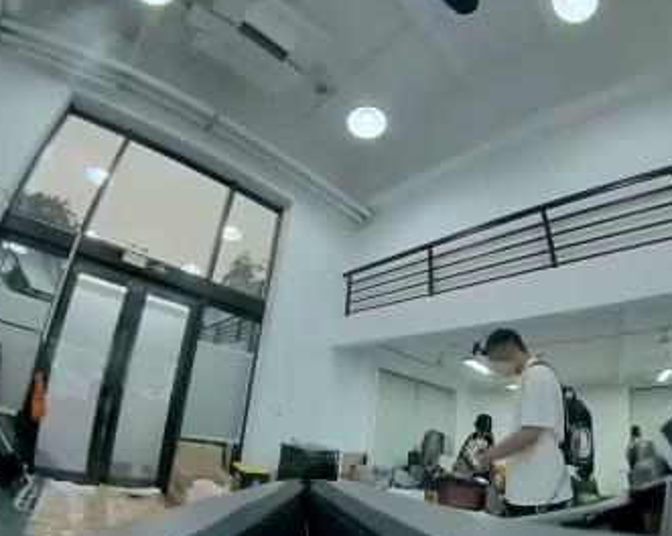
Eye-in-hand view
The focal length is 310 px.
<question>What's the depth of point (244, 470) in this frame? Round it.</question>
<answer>265cm.</answer>
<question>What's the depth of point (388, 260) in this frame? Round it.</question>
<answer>444cm.</answer>
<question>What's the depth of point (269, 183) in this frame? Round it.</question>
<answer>445cm.</answer>
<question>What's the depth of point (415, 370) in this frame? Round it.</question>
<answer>578cm.</answer>
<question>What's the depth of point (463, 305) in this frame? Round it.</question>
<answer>329cm.</answer>
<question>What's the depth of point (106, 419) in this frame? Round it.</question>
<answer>236cm.</answer>
